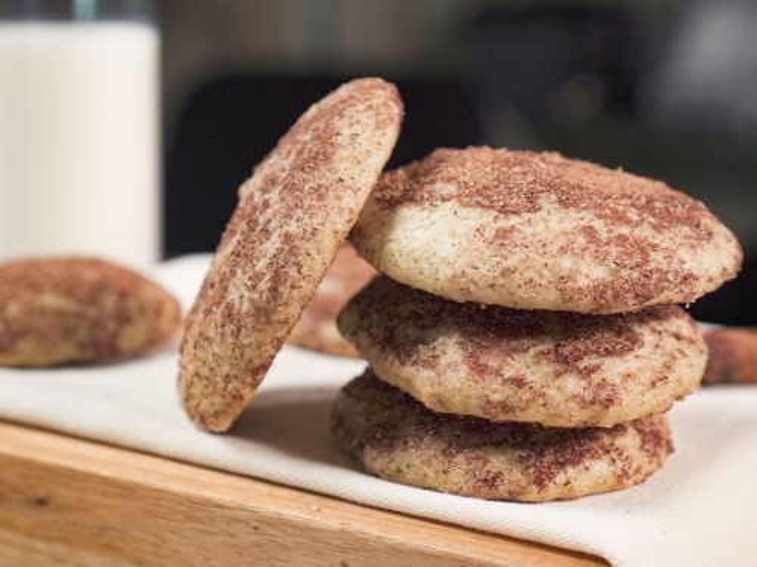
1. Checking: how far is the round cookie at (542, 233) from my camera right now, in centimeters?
The depth is 36.2 cm.
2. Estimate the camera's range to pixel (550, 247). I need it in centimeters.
Maybe 35.9 cm.
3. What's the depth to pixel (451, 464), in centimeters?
Close to 37.1 cm.
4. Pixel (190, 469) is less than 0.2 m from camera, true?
no
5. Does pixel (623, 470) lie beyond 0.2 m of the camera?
yes
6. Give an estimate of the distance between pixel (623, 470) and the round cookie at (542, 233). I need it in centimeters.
Looks like 5.1 cm.
